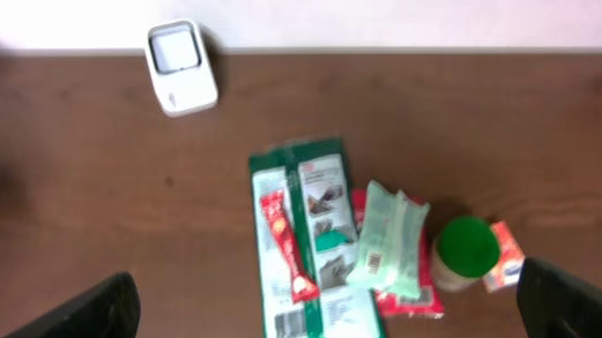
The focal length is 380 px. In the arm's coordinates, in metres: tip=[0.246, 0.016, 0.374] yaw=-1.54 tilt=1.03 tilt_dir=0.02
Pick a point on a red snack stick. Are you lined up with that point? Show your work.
Red snack stick: pixel (305, 291)
Spot straight below the gripper: below the picture
Gap right in the picture ≈ -0.015 m
Gap up in the picture ≈ 0.098 m
Picture right, in the arm's axes = (cos(yaw), sin(yaw)) = (cos(-1.54), sin(-1.54)) = (0.031, -1.000)
Picture up, in the arm's axes = (-sin(yaw), cos(yaw)) = (1.000, 0.031)
Move = gap right × picture right + gap up × picture up = -0.015 × (0.031, -1.000) + 0.098 × (1.000, 0.031) = (0.098, 0.018) m
Target = tip + move = (0.246, 0.016) + (0.098, 0.018) = (0.344, 0.034) m
Distance to move = √(0.098² + 0.018²) = 0.100 m
Lined up (within 0.02 m)? 0.100 ≥ 0.02, so no
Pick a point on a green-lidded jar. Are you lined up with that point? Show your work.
Green-lidded jar: pixel (465, 256)
Spot straight below the gripper: below the picture
Gap right in the picture ≈ 0.162 m
Gap up in the picture ≈ 0.122 m
Picture right, in the arm's axes = (cos(yaw), sin(yaw)) = (cos(-1.54), sin(-1.54)) = (0.031, -1.000)
Picture up, in the arm's axes = (-sin(yaw), cos(yaw)) = (1.000, 0.031)
Move = gap right × picture right + gap up × picture up = 0.162 × (0.031, -1.000) + 0.122 × (1.000, 0.031) = (0.127, -0.158) m
Target = tip + move = (0.246, 0.016) + (0.127, -0.158) = (0.373, -0.142) m
Distance to move = √(0.127² + (-0.158)²) = 0.203 m
Lined up (within 0.02 m)? 0.203 ≥ 0.02, so no
